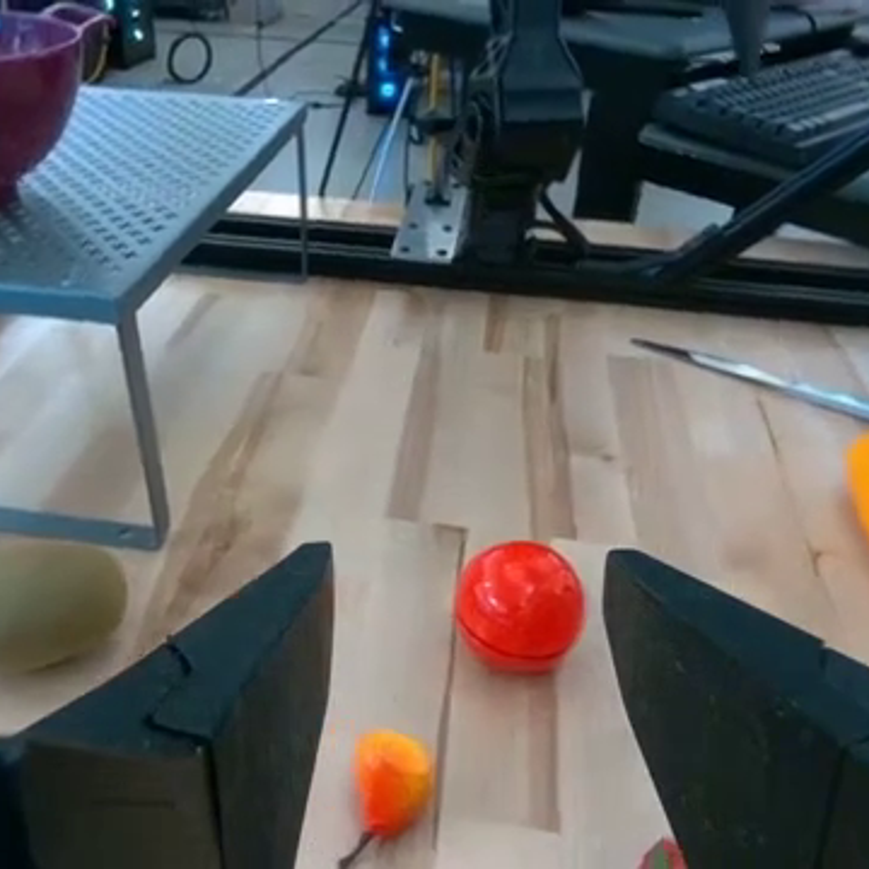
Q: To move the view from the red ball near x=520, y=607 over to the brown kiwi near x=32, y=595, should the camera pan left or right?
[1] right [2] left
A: [2]
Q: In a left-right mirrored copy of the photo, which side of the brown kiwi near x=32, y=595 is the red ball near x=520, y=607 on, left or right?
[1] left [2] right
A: [1]
